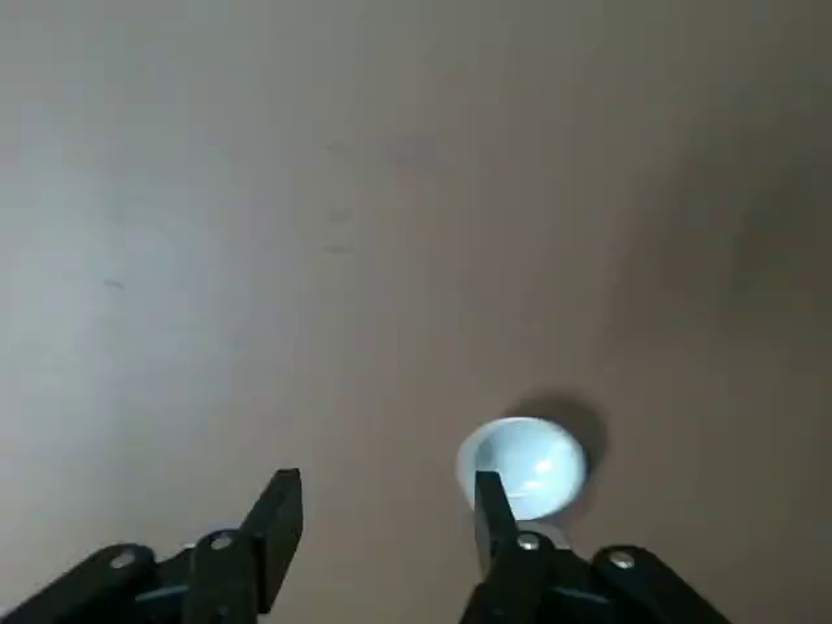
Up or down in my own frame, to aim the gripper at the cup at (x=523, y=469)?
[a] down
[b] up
[a]

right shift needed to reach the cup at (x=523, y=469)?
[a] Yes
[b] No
[a]

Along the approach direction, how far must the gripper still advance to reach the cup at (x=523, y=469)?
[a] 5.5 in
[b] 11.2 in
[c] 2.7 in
[a]

